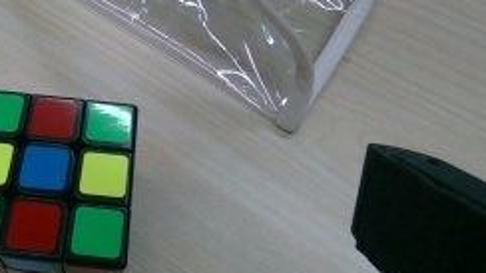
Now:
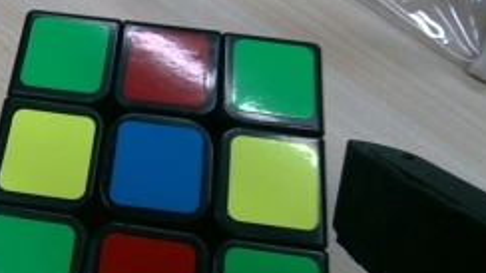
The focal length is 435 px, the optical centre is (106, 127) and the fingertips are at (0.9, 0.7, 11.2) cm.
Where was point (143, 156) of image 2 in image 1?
[38, 163]
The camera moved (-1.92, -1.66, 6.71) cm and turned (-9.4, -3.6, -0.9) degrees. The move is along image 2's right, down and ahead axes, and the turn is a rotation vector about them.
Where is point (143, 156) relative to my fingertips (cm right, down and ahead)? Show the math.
Same point in image 1: (38, 163)
Lens distortion: small
With the camera's turn undone = (38, 163) rotated by (9.4, 3.6, 0.9) degrees = (66, 91)
Parallax in x = 66 - 143 = -77 px
Pixels from centre = 66 - 106 = -40 px
Depth = (focal length * move right - pixels from centre * move ahead) / parallax = (435 * (-1.92) - (-40) * 6.71) / (-77) = (-835.2 - (-268.4)) / (-77) = -566.8 / (-77) = 7.4 cm
Right of the camera = (x - centre x) * depth / focal length = (143 - 106) * 7.4 / 435 = 0.6 cm
Down from the camera = (y - centre y) * depth / focal length = (156 - 127) * 7.4 / 435 = 0.5 cm
From the fingertips = (right, down, depth) - fingertips = (0.6, 0.5, 7.4) - (0.9, 0.7, 11.2) = (-0.3, -0.2, -3.8) cm
Between the fingers? maybe
